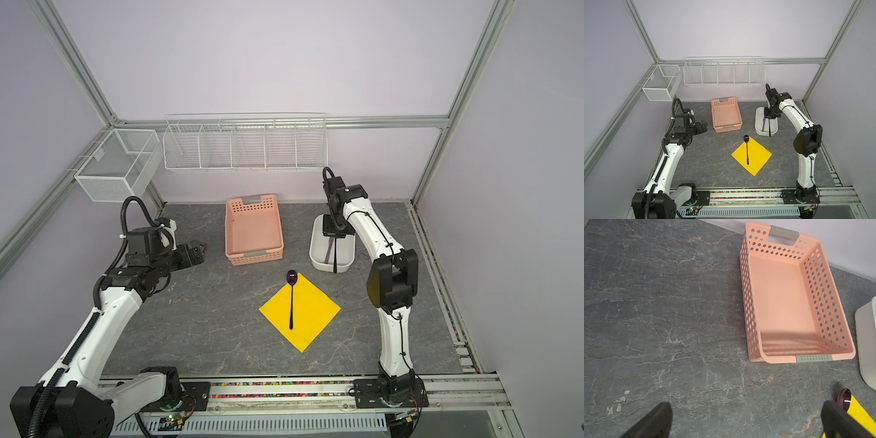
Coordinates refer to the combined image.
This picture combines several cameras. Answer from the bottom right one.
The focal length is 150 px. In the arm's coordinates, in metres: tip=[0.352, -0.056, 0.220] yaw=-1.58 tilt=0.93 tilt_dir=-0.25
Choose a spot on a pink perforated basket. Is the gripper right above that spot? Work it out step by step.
Pink perforated basket: at (749, 302)
Spot straight below the gripper: (705, 404)
Gap right in the picture ≈ 0.063 m
Gap up in the picture ≈ 0.172 m
Picture right, in the arm's axes = (cos(yaw), sin(yaw)) = (cos(-1.58), sin(-1.58)) = (-0.009, -1.000)
Picture up, in the arm's axes = (-sin(yaw), cos(yaw)) = (1.000, -0.009)
Move = gap right × picture right + gap up × picture up = 0.063 × (-0.009, -1.000) + 0.172 × (1.000, -0.009) = (0.171, -0.065) m
New position = tip + move = (0.352, -0.056) + (0.171, -0.065) = (0.523, -0.121) m
Length of the move = √(0.171² + (-0.065)²) = 0.183 m
Lined up (within 0.02 m)? 0.183 ≥ 0.02, so no
